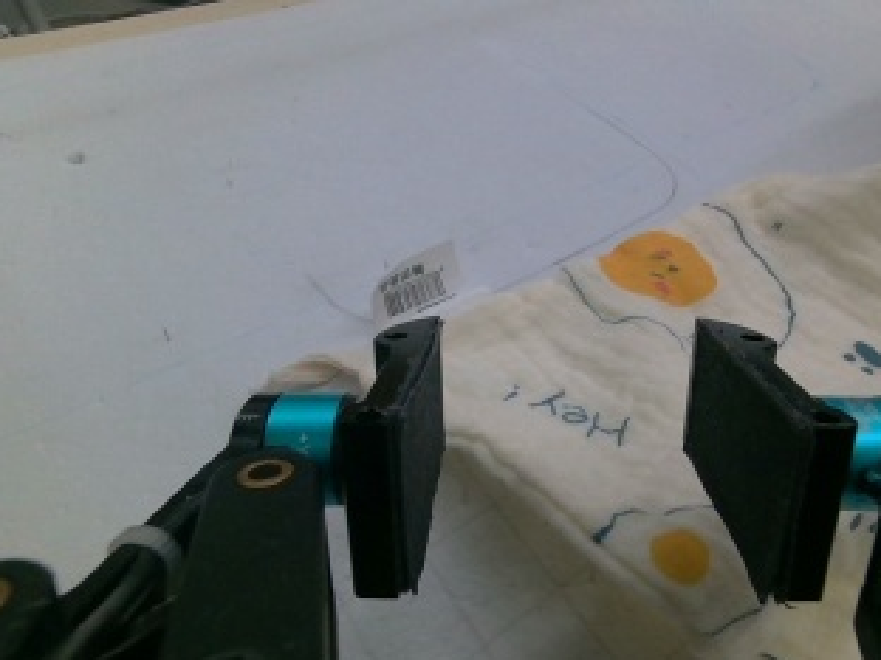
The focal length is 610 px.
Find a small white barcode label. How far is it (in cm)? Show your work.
Location: (416, 280)
Edges: (372, 303), (455, 266)
Apparent size = sqrt((455 - 372)**2 + (303 - 266)**2) = 91 px
Physical size ~ 2.9 cm
Distance = focal length * physical size / apparent size = 610 * 2.9 / 91 = 19.4 cm
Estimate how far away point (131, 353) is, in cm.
16.4
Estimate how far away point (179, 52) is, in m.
0.279
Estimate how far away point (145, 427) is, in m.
0.150
